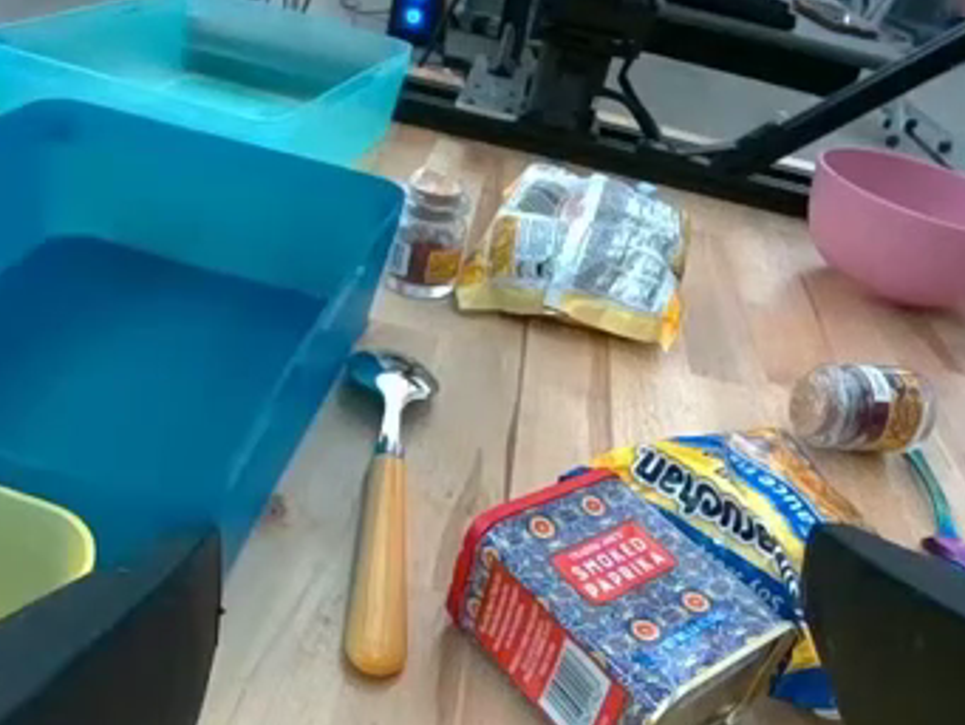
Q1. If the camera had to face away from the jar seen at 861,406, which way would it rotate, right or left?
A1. left

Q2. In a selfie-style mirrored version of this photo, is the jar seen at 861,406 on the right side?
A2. no

